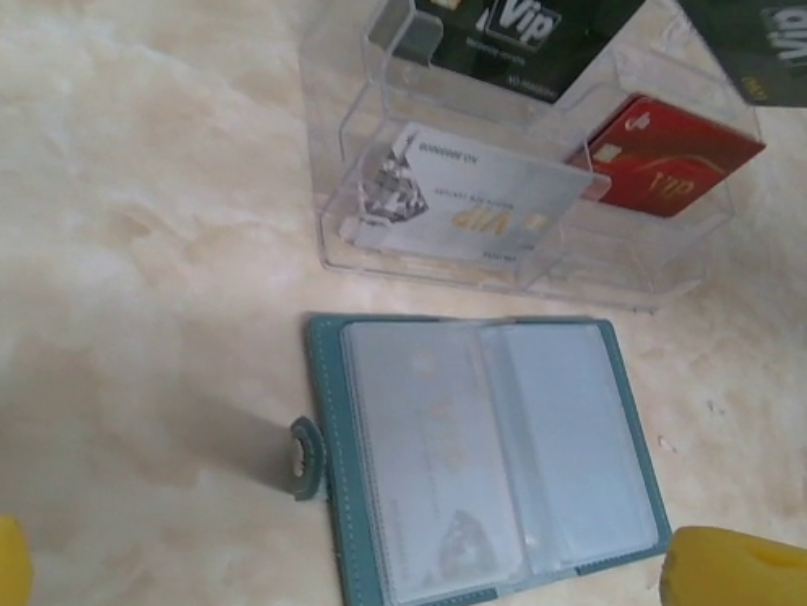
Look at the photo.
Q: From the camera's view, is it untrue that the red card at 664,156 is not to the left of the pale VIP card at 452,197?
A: No
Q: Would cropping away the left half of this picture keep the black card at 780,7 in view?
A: Yes
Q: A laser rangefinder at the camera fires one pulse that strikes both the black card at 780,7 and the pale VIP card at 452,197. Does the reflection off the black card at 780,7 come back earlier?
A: Yes
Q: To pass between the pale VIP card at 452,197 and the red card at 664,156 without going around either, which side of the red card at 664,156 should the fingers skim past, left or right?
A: Left
